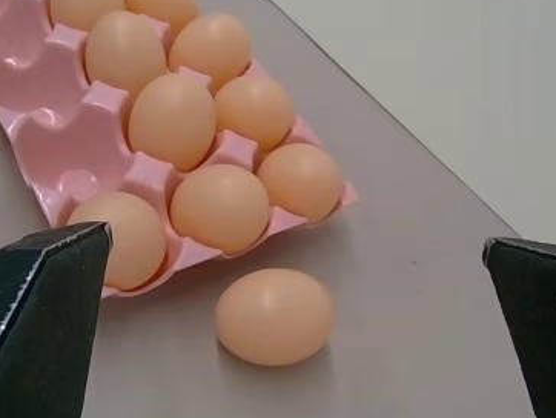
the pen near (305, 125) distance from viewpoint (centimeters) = Pen not found
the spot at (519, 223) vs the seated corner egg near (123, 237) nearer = seated corner egg near (123, 237)
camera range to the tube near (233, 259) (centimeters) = Not visible
